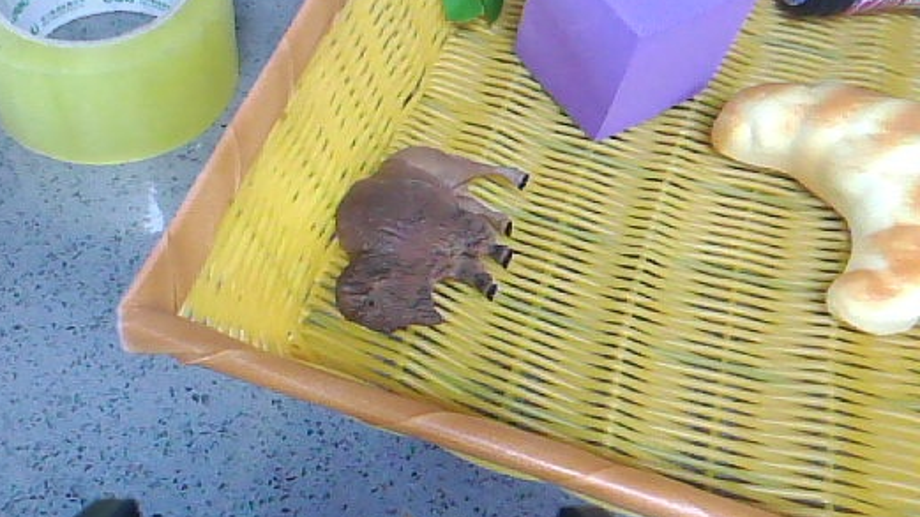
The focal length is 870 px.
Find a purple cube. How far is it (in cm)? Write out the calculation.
Location: (627, 29)
Endpoints: (518, 44), (730, 44)
Size in pixels = 730 - 518 = 212 px
True size: about 8.3 cm
Depth = focal length * true size / size in pixels = 870 * 8.3 / 212 = 34.1 cm
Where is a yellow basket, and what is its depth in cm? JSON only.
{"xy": [656, 364], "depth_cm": 30.1}
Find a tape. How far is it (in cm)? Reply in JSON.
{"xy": [113, 97], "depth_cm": 33.0}
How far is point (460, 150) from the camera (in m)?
0.352
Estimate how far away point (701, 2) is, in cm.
31.9
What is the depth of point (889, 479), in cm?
28.3
